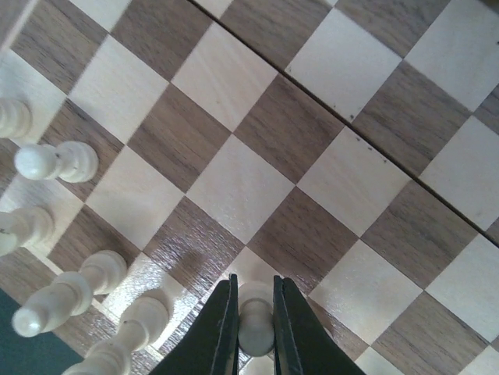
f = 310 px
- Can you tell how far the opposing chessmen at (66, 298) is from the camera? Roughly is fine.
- 9 centimetres
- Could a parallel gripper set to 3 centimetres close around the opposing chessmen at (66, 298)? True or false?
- True
